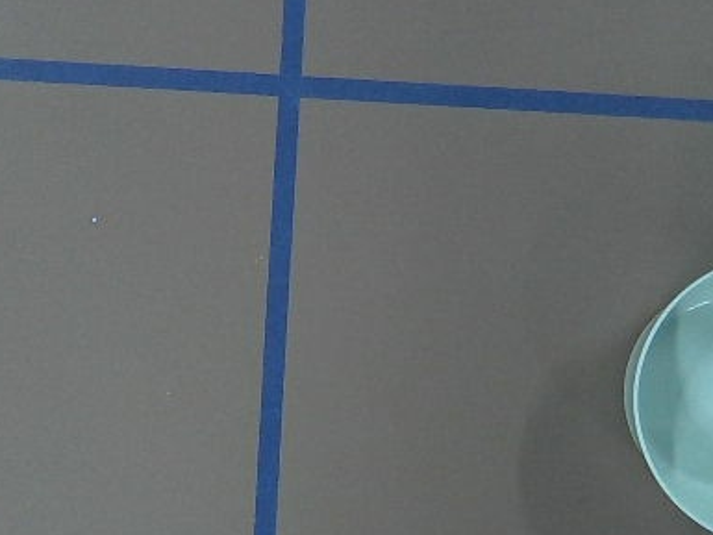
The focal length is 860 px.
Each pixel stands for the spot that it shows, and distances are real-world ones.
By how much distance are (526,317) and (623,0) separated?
153mm

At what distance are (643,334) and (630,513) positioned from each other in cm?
8.4

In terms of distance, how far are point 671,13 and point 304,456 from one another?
0.872ft

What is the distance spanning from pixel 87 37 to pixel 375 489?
0.810 ft

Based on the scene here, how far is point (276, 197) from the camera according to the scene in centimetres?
39.9

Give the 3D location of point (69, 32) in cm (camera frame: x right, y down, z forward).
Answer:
(-13.2, -10.8, 40.0)

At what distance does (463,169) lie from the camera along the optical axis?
40.2 centimetres

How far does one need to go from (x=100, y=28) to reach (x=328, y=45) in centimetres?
10.5

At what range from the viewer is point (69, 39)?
1.311 feet

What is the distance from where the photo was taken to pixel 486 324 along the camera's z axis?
39.8 cm

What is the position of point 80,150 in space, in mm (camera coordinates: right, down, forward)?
(-127, -54, 396)

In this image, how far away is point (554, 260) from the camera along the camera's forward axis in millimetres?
401

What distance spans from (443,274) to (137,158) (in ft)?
0.49

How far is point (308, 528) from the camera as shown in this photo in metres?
0.39

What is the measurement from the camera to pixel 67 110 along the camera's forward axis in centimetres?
39.7

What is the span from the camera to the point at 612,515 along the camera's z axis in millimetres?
394

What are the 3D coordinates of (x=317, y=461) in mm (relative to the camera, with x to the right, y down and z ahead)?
(-18, 90, 392)

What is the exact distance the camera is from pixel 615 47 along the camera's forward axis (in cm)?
40.9
